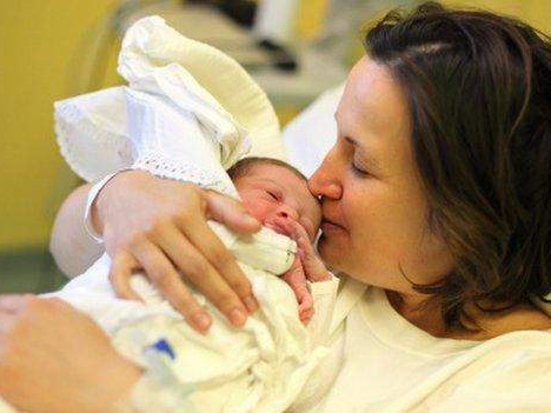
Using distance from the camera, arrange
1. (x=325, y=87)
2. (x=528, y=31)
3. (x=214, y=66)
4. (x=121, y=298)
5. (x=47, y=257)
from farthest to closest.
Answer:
(x=47, y=257) > (x=325, y=87) > (x=214, y=66) > (x=528, y=31) > (x=121, y=298)

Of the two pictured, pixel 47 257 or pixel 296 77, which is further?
pixel 47 257

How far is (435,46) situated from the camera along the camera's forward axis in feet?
2.93

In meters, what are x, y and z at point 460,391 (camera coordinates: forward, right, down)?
(0.87, 0.24, 0.24)

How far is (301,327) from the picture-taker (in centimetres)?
85

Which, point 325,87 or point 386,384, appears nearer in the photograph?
point 386,384

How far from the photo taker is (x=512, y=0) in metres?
1.88

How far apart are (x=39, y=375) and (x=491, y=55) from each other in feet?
2.17

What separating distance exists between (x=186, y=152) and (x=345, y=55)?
4.92 feet

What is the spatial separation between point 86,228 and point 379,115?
1.60ft

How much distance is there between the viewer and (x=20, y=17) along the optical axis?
2068 millimetres

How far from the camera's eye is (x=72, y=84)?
222 cm

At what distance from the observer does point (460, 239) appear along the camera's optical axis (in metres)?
0.88

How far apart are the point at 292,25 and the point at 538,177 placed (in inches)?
53.3

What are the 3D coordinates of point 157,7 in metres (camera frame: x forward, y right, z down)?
(2.25, -0.40, -0.68)

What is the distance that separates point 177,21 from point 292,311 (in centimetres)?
155

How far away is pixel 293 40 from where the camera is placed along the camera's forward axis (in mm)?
2187

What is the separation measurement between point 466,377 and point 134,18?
5.29 feet

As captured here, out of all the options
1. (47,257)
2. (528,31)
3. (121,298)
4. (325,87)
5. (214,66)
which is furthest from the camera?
(47,257)

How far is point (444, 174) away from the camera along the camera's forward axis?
0.85 meters

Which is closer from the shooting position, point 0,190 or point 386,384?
point 386,384

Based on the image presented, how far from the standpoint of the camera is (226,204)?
862 mm

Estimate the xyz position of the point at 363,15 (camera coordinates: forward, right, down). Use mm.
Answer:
(2232, 297, -646)
